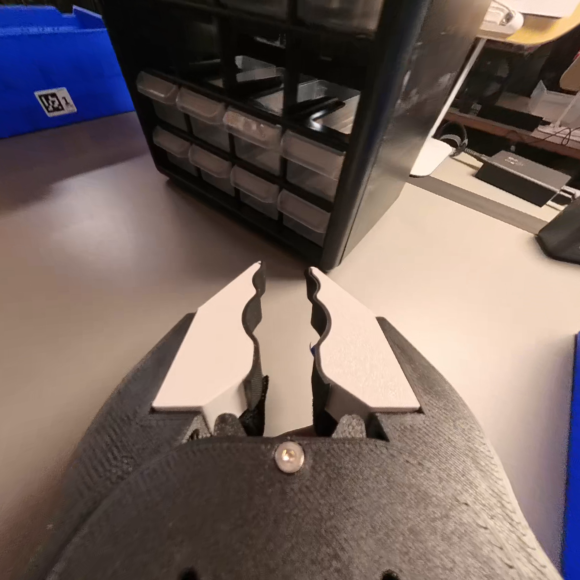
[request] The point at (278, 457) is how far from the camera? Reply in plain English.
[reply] The point at (278, 457) lies at roughly 5.2cm from the camera.
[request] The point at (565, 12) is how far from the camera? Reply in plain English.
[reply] The point at (565, 12) lies at roughly 27.8cm from the camera.
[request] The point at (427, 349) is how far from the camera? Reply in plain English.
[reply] The point at (427, 349) lies at roughly 19.8cm from the camera.
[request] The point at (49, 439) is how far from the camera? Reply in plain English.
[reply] The point at (49, 439) lies at roughly 14.3cm from the camera.
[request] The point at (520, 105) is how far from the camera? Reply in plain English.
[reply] The point at (520, 105) lies at roughly 129.3cm from the camera.
